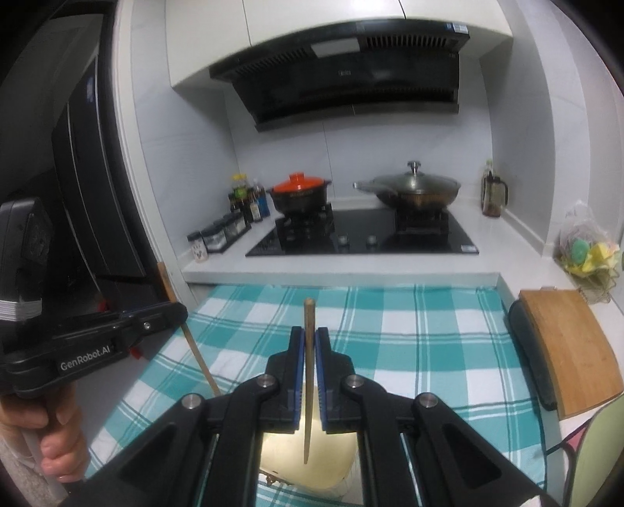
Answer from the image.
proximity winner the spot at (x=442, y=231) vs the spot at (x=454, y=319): spot at (x=454, y=319)
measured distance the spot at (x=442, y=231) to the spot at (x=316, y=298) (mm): 471
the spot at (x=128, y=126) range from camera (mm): 502
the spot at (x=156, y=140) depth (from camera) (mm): 634
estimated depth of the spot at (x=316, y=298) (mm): 623
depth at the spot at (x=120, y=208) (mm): 675
